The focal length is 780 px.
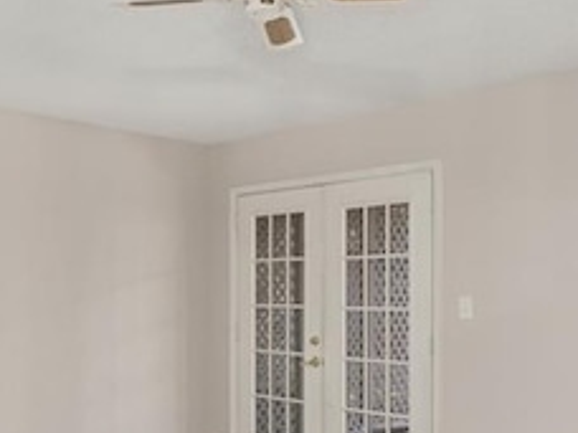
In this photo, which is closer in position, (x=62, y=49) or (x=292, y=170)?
(x=62, y=49)

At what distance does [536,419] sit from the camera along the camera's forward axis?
4.07 metres

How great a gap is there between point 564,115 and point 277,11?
2058 mm

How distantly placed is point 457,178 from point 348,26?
146 centimetres

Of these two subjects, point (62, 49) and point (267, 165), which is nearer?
point (62, 49)

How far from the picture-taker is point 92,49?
3603mm

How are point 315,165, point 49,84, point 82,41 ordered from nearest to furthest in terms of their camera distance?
point 82,41
point 49,84
point 315,165

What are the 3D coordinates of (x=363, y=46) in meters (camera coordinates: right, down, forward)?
(0.32, -0.75, 3.69)

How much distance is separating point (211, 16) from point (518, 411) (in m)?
2.55

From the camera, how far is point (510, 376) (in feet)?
13.7

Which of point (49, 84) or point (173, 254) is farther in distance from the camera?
point (173, 254)

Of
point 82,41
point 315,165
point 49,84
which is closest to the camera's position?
point 82,41

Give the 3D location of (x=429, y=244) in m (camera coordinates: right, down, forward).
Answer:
(0.80, 0.18, 4.61)

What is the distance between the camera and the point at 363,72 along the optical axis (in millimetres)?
4107

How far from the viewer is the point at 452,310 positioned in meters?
4.47

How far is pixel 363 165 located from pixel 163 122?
1318 mm

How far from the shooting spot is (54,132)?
4.94 meters

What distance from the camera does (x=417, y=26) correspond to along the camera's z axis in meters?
3.47

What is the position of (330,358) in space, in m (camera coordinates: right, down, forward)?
(0.26, 0.93, 5.03)

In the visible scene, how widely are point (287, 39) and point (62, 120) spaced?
8.30ft

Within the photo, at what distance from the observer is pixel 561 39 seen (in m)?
3.66

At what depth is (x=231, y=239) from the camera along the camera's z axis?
573cm

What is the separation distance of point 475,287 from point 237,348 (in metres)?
1.95
